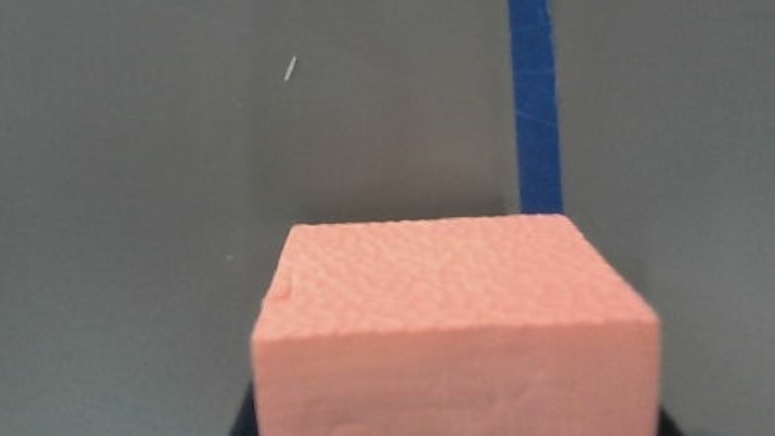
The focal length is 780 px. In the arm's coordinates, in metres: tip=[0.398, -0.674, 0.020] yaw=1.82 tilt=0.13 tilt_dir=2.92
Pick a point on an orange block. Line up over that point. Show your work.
Orange block: at (446, 363)
Where the gripper would land: (438, 390)
Offset right in the image ≈ -0.004 m
Offset up in the image ≈ 0.021 m
Image right, in the arm's axes = (cos(yaw), sin(yaw)) = (cos(1.82), sin(1.82)) = (-0.247, 0.969)
Image up, in the arm's axes = (-sin(yaw), cos(yaw)) = (-0.969, -0.247)
Move = offset right × image right + offset up × image up = -0.004 × (-0.247, 0.969) + 0.021 × (-0.969, -0.247) = (-0.019, -0.009) m
Target = tip + move = (0.398, -0.674) + (-0.019, -0.009) = (0.379, -0.683) m
Length of the move = √((-0.019)² + (-0.009)²) = 0.021 m
Lined up before moving (within 0.02 m)? 0.021 ≥ 0.02, so no
